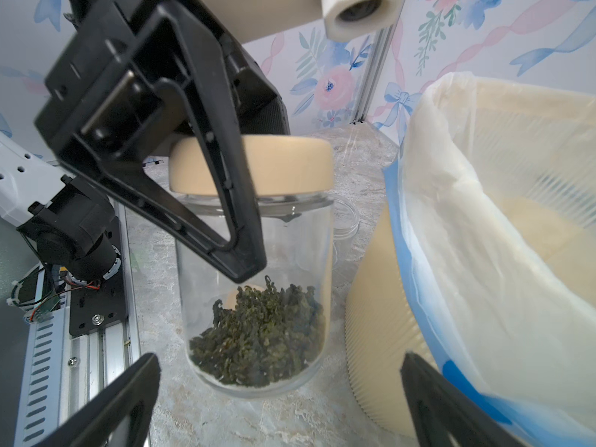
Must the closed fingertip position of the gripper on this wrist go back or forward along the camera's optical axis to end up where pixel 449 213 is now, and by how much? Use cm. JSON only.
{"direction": "forward", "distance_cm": 4.6}

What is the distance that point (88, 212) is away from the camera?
1.000ft

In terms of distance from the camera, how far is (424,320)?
0.498ft

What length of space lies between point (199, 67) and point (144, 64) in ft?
0.072

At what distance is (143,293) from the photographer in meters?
0.373

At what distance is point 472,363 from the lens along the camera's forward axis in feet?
0.418

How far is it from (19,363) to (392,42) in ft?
3.206

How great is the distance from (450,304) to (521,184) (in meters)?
0.245

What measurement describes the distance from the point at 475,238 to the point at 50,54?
664 millimetres

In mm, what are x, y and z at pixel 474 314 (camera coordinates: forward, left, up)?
(128, -86, -42)

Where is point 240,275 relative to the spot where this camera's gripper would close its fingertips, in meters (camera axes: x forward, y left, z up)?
(0.006, 0.019, 0.031)

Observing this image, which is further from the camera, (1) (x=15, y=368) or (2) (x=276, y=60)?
(2) (x=276, y=60)

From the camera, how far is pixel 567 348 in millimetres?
97

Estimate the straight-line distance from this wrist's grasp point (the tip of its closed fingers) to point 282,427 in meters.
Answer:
0.271

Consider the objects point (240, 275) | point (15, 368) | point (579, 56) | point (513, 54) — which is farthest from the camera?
point (513, 54)

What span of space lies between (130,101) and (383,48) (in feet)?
2.713

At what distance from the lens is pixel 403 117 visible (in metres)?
0.753

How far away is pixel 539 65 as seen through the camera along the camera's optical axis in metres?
0.488

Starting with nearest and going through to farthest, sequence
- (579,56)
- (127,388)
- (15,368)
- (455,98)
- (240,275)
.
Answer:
(127,388), (240,275), (455,98), (15,368), (579,56)

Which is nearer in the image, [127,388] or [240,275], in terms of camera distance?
[127,388]

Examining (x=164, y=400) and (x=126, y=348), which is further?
(x=126, y=348)

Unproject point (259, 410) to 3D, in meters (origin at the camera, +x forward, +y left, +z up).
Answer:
(0.306, 0.048, -0.215)

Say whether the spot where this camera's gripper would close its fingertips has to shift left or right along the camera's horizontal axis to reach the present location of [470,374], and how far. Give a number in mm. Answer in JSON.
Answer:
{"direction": "right", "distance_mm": 89}

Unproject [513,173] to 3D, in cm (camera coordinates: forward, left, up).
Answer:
(29.0, -23.6, 5.1)

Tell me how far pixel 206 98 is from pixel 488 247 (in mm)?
134

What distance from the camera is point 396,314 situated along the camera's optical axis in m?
0.225

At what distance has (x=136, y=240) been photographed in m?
0.429
